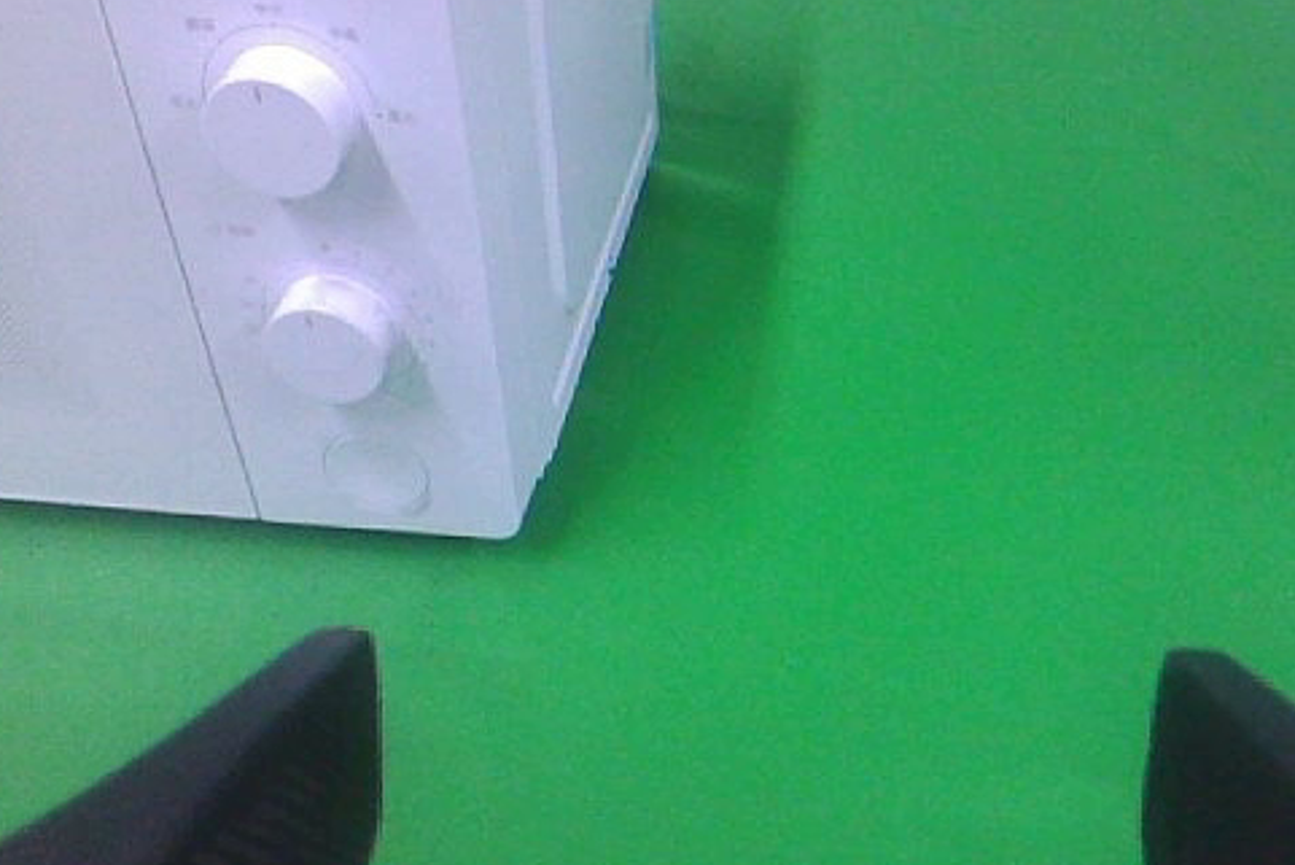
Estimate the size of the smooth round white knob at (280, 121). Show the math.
Actual size ≈ 3.8 cm
Endpoints: (236, 177), (325, 66)
Size in the image = √((325 − 236)² + (177 − 66)²) = 142 px
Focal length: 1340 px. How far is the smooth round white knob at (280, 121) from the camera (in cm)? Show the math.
Distance = focal length × actual size ÷ size in the image = 1340 × 3.8 ÷ 142 = 35.9 cm
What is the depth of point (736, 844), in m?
0.40
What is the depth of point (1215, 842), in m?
0.11
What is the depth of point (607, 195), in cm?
55.7
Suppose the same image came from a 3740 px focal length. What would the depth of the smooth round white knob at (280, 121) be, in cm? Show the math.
Distance = focal length × actual size ÷ size in the image = 3740 × 3.8 ÷ 142 = 100.1 cm
